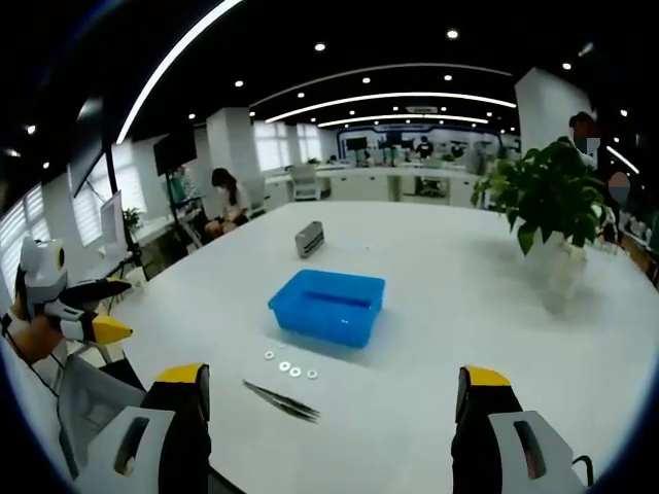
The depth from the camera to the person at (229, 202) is 2.08 metres.
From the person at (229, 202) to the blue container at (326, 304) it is 2.13 metres.
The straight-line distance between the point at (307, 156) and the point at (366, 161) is 1.69 metres.
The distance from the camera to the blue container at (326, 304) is 0.40 metres.
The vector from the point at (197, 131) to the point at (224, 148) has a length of 1.17 metres.
